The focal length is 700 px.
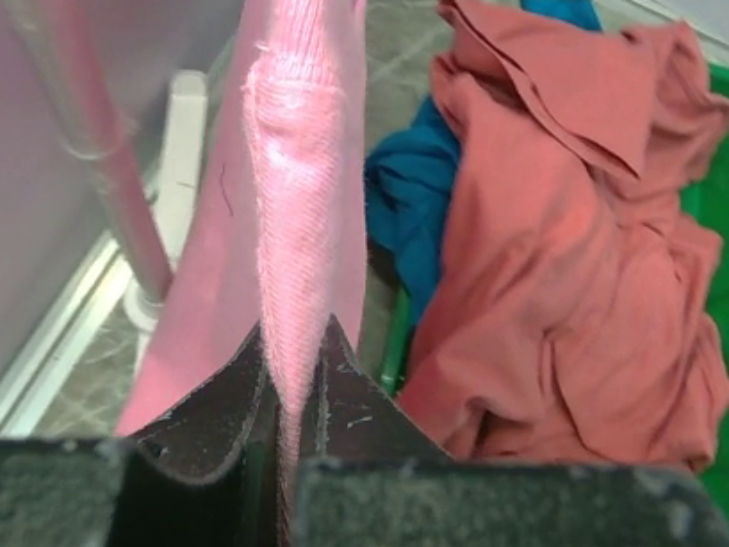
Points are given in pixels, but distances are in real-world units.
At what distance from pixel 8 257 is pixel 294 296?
0.41m

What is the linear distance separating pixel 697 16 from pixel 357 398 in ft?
2.22

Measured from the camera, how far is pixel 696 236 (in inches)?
20.72

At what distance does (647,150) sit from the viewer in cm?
54.1

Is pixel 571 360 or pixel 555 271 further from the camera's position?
pixel 571 360

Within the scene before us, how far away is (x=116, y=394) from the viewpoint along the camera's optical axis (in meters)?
0.49

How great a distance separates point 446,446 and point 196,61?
0.36 metres

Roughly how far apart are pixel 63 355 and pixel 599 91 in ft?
1.36

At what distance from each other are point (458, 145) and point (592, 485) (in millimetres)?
443

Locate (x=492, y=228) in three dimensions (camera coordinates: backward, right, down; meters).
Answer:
(-0.406, 0.074, -0.026)

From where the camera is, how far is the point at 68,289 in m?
0.53

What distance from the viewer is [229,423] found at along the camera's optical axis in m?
0.09

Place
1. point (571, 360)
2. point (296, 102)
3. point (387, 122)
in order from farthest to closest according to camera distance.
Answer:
point (387, 122)
point (571, 360)
point (296, 102)

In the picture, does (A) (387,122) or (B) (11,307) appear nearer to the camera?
(B) (11,307)

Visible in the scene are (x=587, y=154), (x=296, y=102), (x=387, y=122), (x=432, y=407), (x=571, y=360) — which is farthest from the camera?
(x=387, y=122)

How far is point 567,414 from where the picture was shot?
48.7cm

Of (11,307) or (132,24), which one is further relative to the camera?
(11,307)

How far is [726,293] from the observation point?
1.680 ft

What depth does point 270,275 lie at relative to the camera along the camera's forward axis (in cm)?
9.7

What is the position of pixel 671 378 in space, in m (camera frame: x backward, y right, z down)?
(-0.497, 0.214, 0.073)

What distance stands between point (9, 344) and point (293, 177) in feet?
1.58

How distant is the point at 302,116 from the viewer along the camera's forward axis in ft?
0.29

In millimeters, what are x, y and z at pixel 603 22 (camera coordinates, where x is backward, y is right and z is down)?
(-635, 218, -230)
